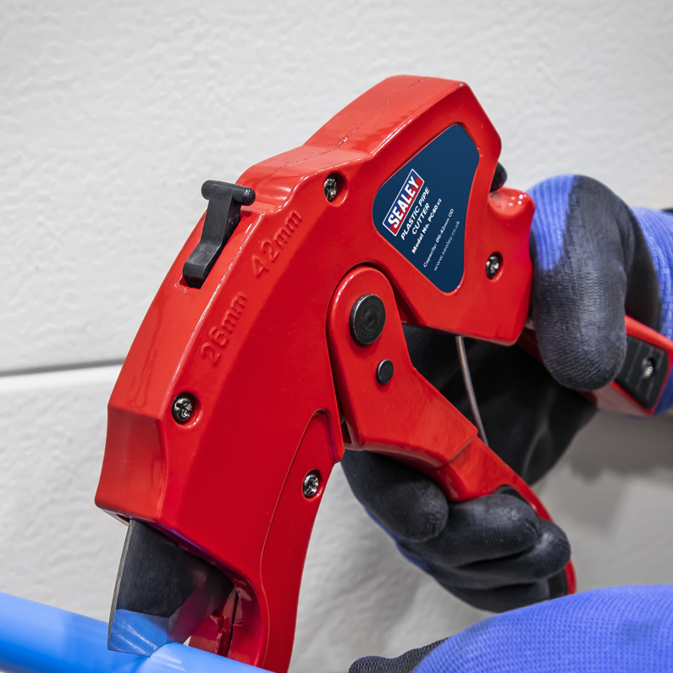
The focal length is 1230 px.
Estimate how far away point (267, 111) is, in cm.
47.8
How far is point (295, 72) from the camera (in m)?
0.477
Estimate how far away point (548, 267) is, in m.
0.445
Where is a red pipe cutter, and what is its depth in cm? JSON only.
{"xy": [311, 375], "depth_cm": 38.0}
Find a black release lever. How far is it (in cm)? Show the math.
Position in the image: (215, 227)
Edges: (191, 286), (234, 184)
Size in pixels = sqrt((234 - 191)^2 + (286 - 184)^2) = 111 px
Actual size: about 3.2 cm
Distance = focal length * actual size / size in pixels = 1230 * 3.2 / 111 = 35.5 cm
